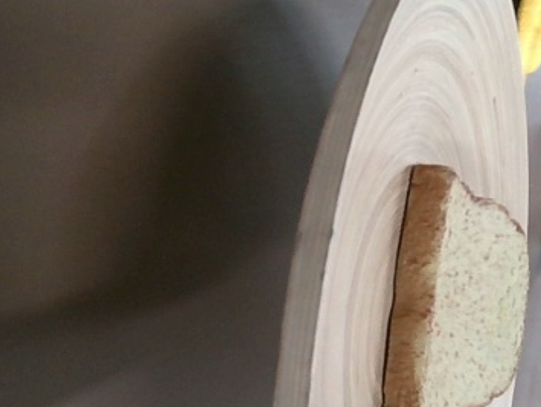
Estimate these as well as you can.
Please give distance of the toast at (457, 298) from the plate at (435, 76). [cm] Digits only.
9.3
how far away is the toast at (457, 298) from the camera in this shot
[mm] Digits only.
246
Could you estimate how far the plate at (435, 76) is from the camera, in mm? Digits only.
236
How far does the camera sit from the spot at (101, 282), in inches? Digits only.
8.5
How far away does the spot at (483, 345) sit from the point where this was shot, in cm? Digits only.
27.7
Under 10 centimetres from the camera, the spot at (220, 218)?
No.
